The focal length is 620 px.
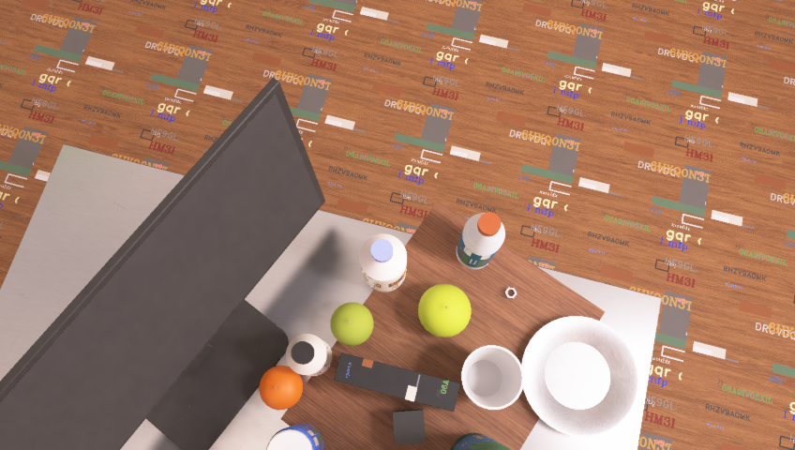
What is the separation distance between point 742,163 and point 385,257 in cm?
133.8

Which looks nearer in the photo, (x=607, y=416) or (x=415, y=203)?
(x=607, y=416)

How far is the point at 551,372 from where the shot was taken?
922 millimetres

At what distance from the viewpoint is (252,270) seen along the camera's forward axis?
827 mm

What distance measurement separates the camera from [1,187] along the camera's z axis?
5.571 ft

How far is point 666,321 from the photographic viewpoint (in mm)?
1600

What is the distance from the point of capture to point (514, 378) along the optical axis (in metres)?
0.867

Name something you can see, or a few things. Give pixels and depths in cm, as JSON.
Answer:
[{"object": "monitor", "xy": [174, 304], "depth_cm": 67.4}, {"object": "bottle", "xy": [480, 240], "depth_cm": 83.4}]

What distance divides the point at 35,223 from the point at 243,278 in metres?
0.421

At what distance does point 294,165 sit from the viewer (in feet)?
2.360

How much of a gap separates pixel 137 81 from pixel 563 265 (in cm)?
131.2

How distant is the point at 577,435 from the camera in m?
0.886

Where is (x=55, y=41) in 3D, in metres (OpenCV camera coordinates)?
(-1.006, -0.540, 1.815)

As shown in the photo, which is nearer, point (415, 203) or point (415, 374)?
point (415, 374)

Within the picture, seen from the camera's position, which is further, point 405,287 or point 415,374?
point 405,287

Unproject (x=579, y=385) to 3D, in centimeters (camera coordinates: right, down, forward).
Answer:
(27.1, 23.9, 91.7)

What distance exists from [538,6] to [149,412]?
1.555 metres

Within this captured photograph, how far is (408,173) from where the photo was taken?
1.706m
